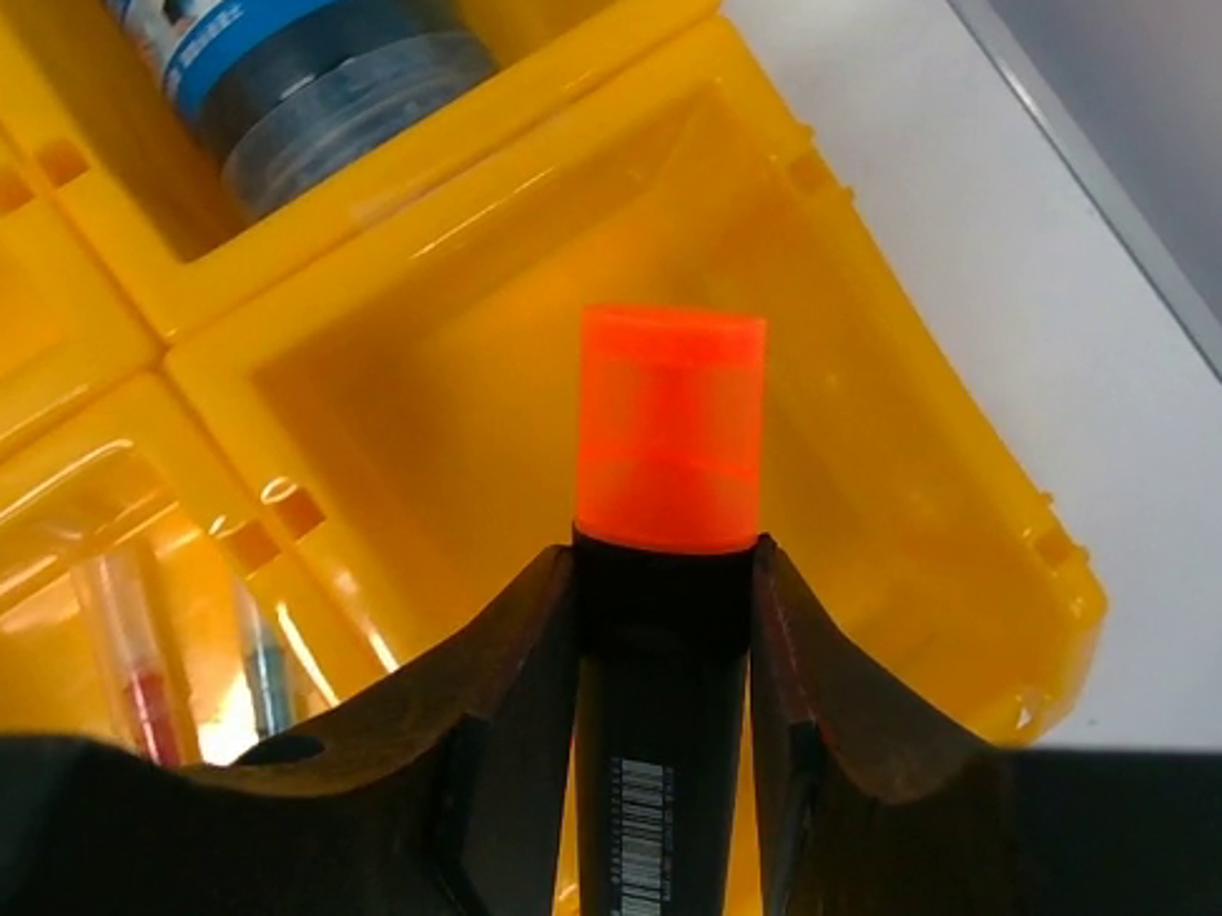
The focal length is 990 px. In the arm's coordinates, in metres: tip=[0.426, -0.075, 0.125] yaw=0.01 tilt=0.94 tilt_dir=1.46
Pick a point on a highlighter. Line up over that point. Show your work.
Highlighter: pixel (671, 380)
Spot straight below the gripper: (663, 573)
Error right in the image ≈ -0.002 m
Error up in the image ≈ 0.027 m
Image right, in the arm's axes = (cos(yaw), sin(yaw)) = (cos(0.01), sin(0.01)) = (1.000, 0.010)
Image up, in the arm's axes = (-sin(yaw), cos(yaw)) = (-0.010, 1.000)
Move = error right × image right + error up × image up = -0.002 × (1.000, 0.010) + 0.027 × (-0.010, 1.000) = (-0.002, 0.027) m
Target = tip + move = (0.426, -0.075) + (-0.002, 0.027) = (0.424, -0.048) m
Length of the move = √((-0.002)² + 0.027²) = 0.027 m
Lined up already (within 0.02 m)? 0.027 ≥ 0.02, so no
